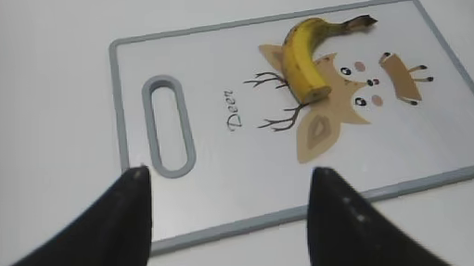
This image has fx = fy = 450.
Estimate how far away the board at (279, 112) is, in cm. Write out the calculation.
Actual size ≈ 36.7 cm
Edge pixels: (120, 151), (463, 68)
Apparent size = √((463 − 120)² + (151 − 68)²) = 353 px
Depth = focal length × actual size ÷ apparent size = 450 × 36.7 ÷ 353 = 46.8 cm
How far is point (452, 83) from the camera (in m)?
0.480
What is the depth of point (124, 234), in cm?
9.1
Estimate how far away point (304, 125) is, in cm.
44.4
